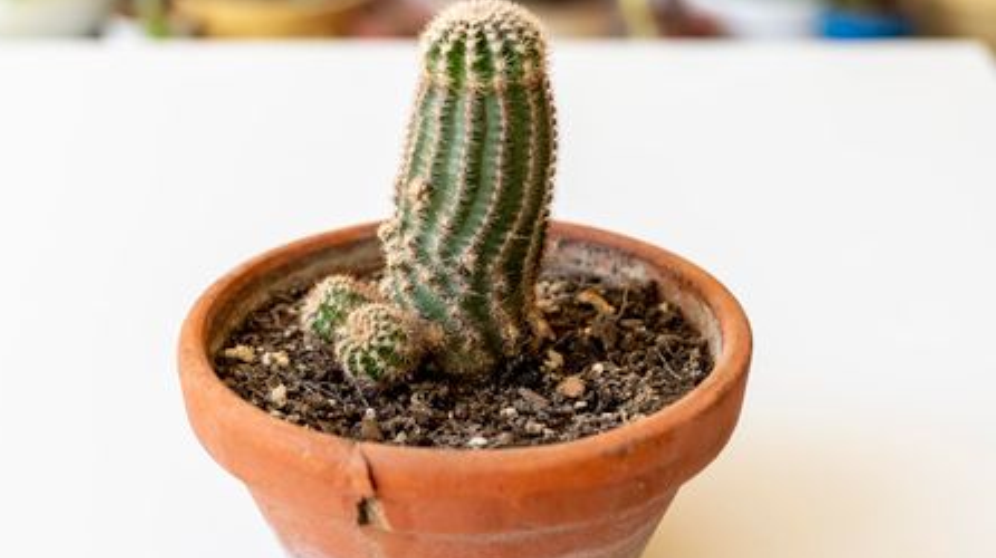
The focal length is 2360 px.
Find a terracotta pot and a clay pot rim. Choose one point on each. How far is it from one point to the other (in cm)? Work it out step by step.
Terracotta pot: at (465, 505), depth ≈ 55.7 cm
Clay pot rim: at (470, 458), depth ≈ 55.6 cm
Gap across the image ≈ 1.1 cm
Depth gap = 55.7 - 55.6 = 0.1 cm
Straight-line distance = sqrt(gap across the image^2 + depth gap^2) = sqrt(1.1^2 + 0.1^2) = 1.1 cm
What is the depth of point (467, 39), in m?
0.589
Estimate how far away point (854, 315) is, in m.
0.786
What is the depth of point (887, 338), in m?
0.769
